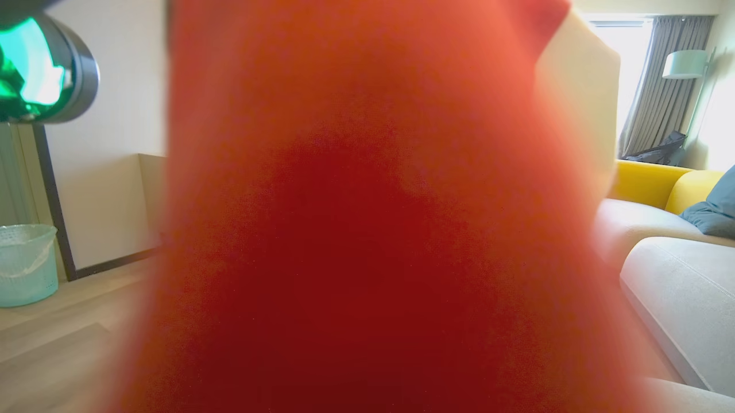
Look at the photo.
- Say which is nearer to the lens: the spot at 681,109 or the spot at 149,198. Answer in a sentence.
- Weighing the spot at 681,109 against the spot at 149,198 for camera distance, the nearer is the spot at 149,198.
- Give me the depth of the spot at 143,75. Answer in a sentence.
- The distance between the lens and the spot at 143,75 is 3.9 feet.
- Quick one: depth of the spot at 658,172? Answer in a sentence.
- Measured from the camera, the spot at 658,172 is 6.1 feet away.
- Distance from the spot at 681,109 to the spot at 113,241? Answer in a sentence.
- Measured in 3D, the distance from the spot at 113,241 to the spot at 681,109 is 13.4 feet.
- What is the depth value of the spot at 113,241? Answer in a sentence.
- Seen from the camera, the spot at 113,241 lies at a depth of 4.0 feet.
